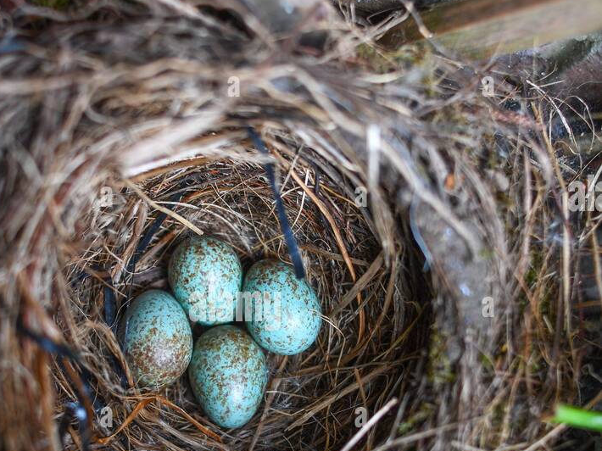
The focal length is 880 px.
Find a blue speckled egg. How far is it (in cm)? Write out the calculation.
Pixel: (229, 375)
Opposite edges: (223, 328), (233, 428)
Size in the image = sqrt((233 - 223)^2 + (428 - 328)^2) = 100 px
True size ≈ 2.8 cm
Depth = focal length * true size / size in the image = 880 * 2.8 / 100 = 24.6 cm
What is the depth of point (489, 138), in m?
0.210
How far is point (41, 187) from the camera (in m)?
0.176
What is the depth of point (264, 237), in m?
0.261
